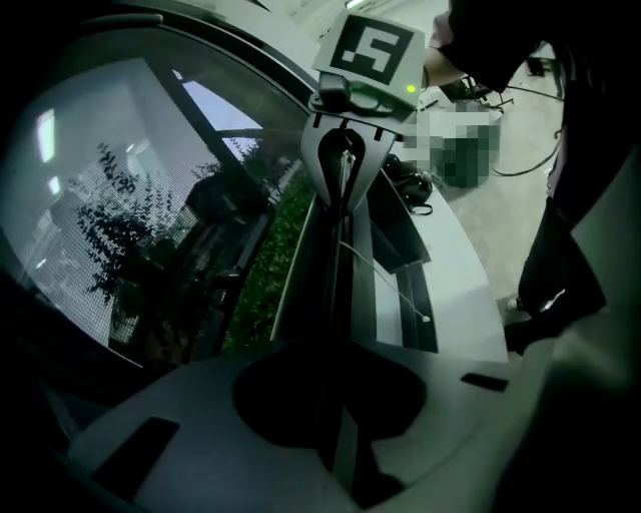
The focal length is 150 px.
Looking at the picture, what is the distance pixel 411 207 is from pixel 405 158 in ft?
1.243

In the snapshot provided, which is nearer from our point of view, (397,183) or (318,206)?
(318,206)

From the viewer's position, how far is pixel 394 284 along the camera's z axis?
0.736 metres

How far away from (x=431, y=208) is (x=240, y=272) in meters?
1.052

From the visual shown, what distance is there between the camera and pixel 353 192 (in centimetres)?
15.8

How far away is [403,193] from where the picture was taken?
0.849 meters

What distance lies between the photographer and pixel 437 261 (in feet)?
2.144

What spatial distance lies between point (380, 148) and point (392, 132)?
0.83 inches

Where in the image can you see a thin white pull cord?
(426, 319)

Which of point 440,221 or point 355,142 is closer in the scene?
point 355,142

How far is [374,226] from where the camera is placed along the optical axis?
591 millimetres

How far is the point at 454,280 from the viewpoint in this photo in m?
0.560

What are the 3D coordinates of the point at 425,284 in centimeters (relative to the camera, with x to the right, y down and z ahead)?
(48.6, 12.9, 62.8)

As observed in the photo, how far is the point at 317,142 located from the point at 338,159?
0.048 m

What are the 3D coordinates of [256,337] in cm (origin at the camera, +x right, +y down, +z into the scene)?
(-24.9, 30.7, 50.9)

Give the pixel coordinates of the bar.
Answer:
(336, 302)

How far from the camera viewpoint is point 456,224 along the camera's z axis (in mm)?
653

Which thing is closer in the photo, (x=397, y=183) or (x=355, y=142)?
(x=355, y=142)

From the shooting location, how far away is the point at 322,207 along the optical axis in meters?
0.175
